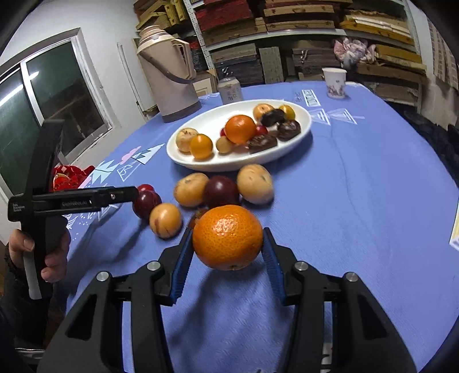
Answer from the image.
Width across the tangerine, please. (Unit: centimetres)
4.5 centimetres.
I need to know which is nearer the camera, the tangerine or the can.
The tangerine.
